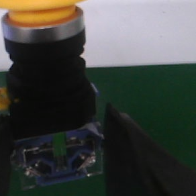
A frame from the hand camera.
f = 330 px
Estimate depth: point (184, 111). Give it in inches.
12.4

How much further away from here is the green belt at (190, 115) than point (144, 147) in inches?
8.7

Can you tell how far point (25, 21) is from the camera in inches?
4.1

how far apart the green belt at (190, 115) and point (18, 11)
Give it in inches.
9.6

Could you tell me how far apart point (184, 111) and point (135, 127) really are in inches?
8.6

